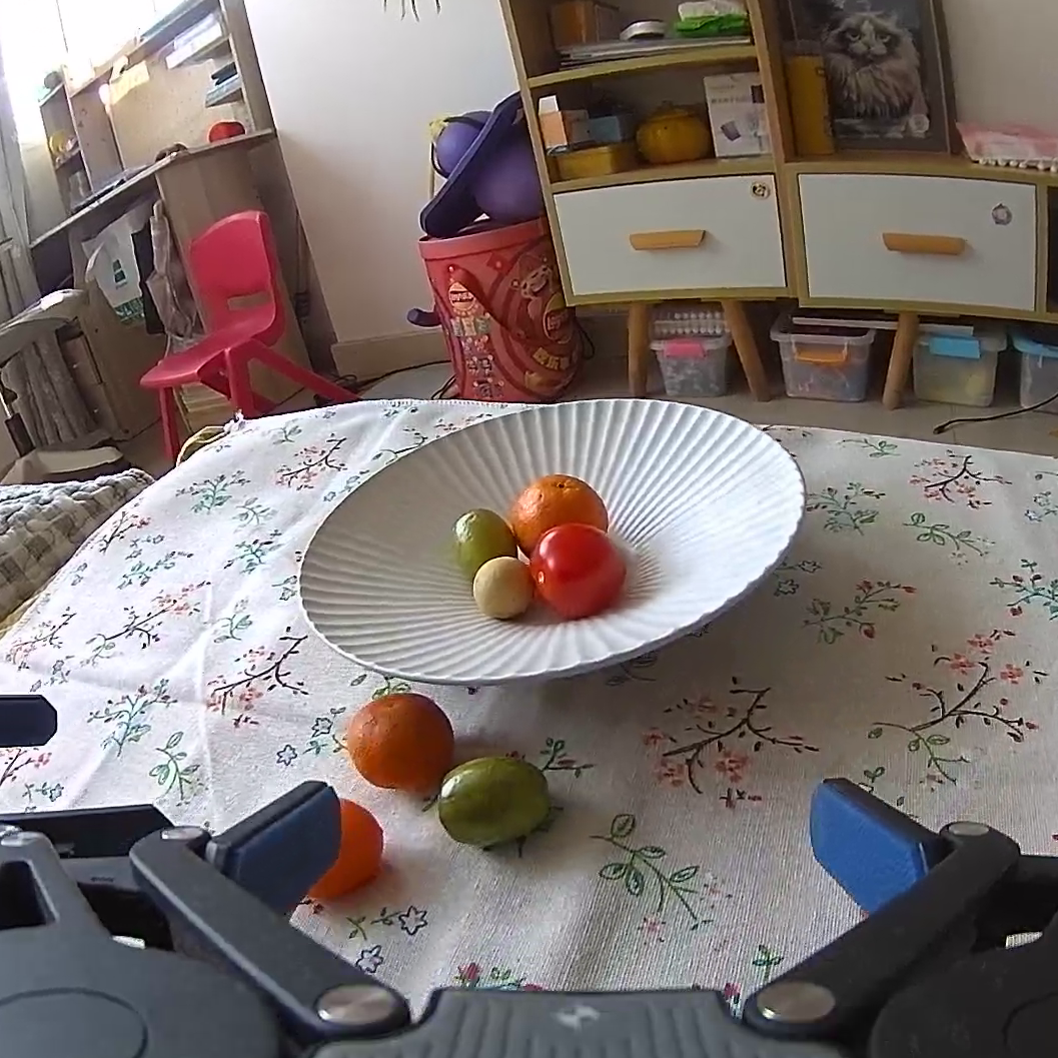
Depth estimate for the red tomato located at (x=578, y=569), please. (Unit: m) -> 0.285m
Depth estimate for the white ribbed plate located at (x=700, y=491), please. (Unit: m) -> 0.329m
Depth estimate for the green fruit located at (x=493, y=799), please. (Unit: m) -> 0.216m
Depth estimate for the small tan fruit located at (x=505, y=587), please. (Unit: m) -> 0.299m
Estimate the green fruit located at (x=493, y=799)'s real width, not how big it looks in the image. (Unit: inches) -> 1.3in
